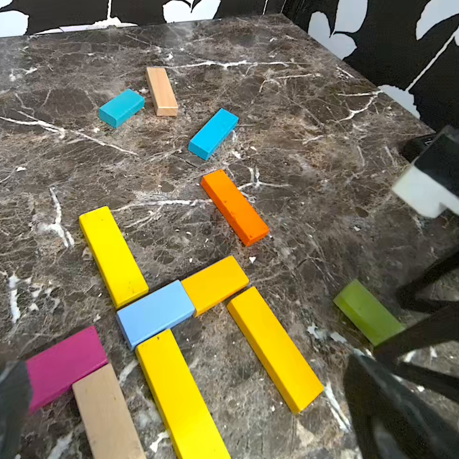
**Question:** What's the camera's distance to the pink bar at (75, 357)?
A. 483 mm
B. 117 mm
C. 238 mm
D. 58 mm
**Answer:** C

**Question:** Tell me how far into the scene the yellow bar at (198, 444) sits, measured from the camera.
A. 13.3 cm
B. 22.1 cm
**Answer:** B

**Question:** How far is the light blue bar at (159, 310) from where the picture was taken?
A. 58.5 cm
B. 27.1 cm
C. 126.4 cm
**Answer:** B

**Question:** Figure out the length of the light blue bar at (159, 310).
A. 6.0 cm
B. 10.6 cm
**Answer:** A

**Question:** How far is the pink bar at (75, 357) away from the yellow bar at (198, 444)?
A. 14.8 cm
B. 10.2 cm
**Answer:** B

